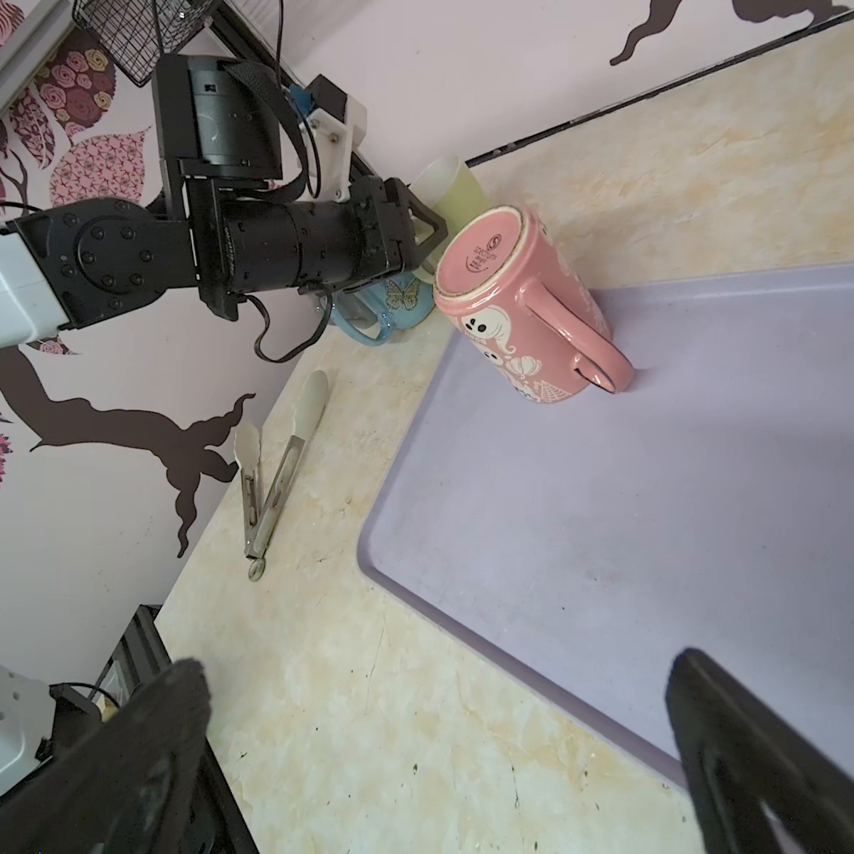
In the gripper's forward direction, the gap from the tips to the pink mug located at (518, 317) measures 24.1 centimeters.
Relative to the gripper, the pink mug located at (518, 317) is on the right.
